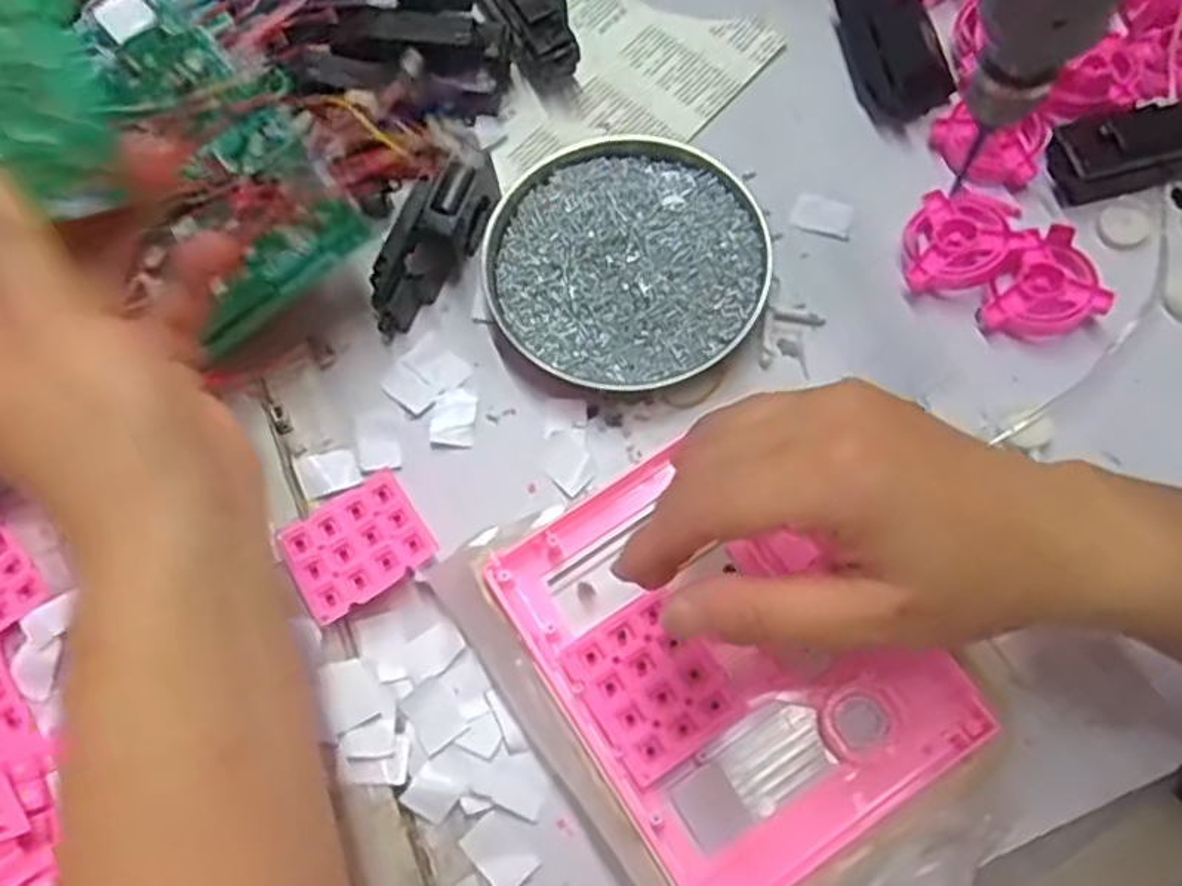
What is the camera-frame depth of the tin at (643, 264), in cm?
43.5
